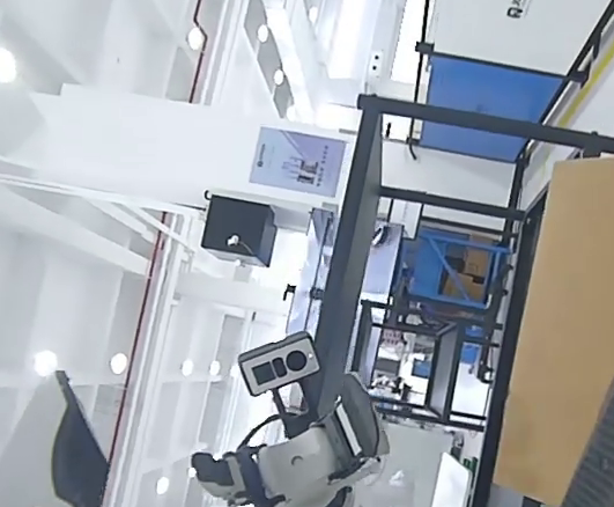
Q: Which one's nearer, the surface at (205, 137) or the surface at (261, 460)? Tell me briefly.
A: Closer: the surface at (261, 460)
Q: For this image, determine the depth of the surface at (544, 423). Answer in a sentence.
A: The camera is 1.1 feet from the surface at (544, 423).
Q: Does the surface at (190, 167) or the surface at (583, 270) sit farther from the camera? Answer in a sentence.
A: It would be the surface at (190, 167).
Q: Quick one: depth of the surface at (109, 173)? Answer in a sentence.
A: The surface at (109, 173) sits about 12.9 feet away.
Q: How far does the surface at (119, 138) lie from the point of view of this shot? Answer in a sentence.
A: That's 13.0 feet.
